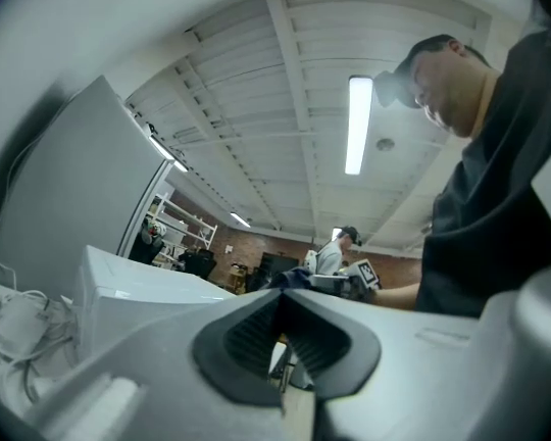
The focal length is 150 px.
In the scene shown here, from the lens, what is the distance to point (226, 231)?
466.4 centimetres

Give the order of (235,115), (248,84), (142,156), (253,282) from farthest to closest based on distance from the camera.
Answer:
1. (253,282)
2. (235,115)
3. (248,84)
4. (142,156)

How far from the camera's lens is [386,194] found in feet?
8.270

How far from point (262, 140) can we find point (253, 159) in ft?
1.768

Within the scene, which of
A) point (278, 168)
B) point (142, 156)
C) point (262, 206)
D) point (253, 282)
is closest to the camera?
point (142, 156)

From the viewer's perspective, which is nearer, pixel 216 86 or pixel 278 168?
pixel 216 86

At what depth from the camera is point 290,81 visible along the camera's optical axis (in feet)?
3.760

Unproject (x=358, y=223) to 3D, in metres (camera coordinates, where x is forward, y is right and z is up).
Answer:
(3.889, 2.240, -0.081)

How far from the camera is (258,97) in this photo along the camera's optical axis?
1537 mm

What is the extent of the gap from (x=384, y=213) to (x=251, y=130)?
325.7cm

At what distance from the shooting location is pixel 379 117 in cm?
134.6

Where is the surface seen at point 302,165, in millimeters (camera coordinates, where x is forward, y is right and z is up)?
(2492, 459, 920)

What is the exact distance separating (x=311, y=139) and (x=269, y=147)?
2.366 ft

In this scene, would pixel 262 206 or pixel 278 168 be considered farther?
pixel 262 206

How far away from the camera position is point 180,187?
3.534 meters

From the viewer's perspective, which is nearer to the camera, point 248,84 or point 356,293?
point 356,293

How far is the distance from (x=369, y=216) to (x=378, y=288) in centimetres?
373.5

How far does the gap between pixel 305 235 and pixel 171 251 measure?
11.628 ft

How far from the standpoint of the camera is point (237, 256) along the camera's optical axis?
4.397 meters

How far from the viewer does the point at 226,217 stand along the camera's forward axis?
4.369 meters

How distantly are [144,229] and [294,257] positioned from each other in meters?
3.704

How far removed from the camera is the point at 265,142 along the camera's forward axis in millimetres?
2206

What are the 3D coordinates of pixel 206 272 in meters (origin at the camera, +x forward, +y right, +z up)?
(2.588, -1.238, -0.941)
